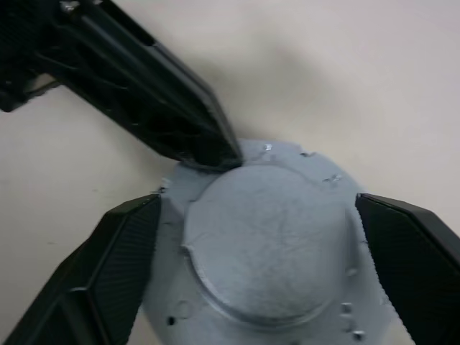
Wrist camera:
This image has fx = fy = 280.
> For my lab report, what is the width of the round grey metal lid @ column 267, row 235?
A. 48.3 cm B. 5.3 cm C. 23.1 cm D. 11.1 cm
B. 5.3 cm
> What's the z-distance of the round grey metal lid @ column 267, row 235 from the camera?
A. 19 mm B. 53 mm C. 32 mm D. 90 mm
D. 90 mm
